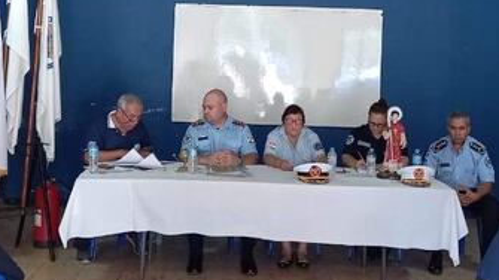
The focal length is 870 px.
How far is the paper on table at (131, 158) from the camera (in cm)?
491.4
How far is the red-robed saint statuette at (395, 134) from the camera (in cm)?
512.5
